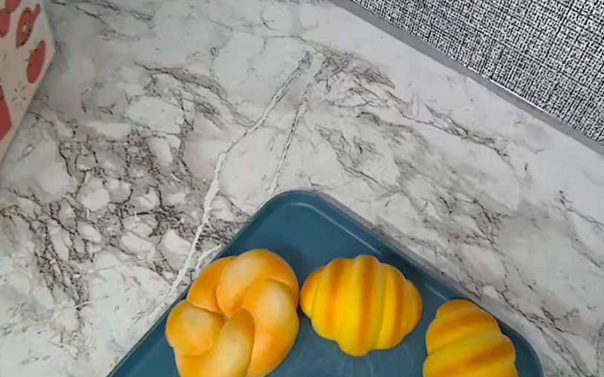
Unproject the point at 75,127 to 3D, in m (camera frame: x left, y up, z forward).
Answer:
(0.208, 0.056, 0.516)

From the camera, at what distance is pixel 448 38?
1.868 ft

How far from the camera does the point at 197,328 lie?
374mm

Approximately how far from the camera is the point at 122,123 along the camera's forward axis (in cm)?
51.8

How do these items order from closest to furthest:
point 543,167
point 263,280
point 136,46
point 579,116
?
point 263,280, point 543,167, point 579,116, point 136,46

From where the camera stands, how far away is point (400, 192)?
0.467 meters

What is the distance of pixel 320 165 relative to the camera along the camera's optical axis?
486 mm

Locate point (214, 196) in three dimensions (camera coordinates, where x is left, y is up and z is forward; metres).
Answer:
(0.075, -0.005, 0.472)

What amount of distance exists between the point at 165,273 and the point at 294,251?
0.345 feet

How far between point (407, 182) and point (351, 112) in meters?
0.098

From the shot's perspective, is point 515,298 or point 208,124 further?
point 208,124

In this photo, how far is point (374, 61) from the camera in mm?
555

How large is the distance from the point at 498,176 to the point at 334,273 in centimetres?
20.7

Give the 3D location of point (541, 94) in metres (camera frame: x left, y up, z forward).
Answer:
(-0.275, 0.102, 0.526)

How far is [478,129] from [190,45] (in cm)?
32.8

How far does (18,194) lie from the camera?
47.9 centimetres

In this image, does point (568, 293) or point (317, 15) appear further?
point (317, 15)

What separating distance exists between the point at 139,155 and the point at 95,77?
10.9 centimetres

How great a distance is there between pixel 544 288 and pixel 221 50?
0.406 meters

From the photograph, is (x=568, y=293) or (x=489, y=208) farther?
(x=489, y=208)

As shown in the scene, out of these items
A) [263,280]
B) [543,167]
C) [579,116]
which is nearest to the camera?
[263,280]

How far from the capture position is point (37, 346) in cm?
41.3

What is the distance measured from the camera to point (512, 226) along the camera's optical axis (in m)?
0.444
